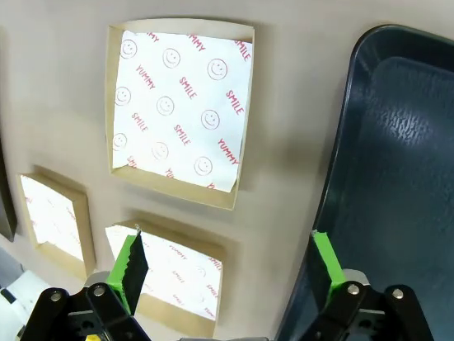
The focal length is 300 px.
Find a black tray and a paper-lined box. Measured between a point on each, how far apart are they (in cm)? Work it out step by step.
Black tray: at (401, 206), depth: about 21.2 cm
Paper-lined box: at (183, 155), depth: about 27.3 cm
Difference in the image plane: about 18.7 cm
Depth difference = 27.3 - 21.2 = 6.1 cm
Straight-line distance = sqrt(difference in the image plane^2 + depth difference^2) = sqrt(18.7^2 + 6.1^2) = 19.7 cm
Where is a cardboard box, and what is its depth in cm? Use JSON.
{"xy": [181, 289], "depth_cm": 33.4}
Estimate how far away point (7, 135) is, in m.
0.389
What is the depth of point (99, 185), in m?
0.333
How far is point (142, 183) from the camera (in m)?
0.269
